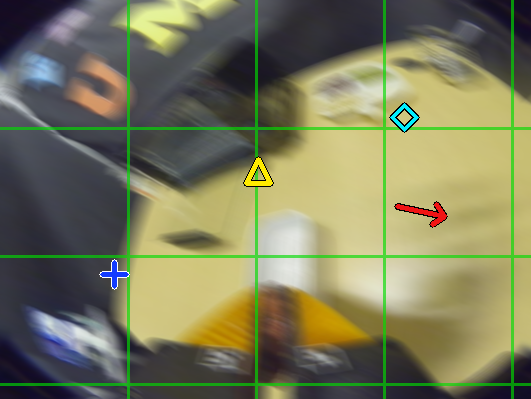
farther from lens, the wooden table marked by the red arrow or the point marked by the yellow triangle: point marked by the yellow triangle
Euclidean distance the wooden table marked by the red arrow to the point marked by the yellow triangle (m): 0.31
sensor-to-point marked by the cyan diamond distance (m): 0.24
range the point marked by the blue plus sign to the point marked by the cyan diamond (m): 1.23
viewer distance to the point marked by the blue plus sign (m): 0.79
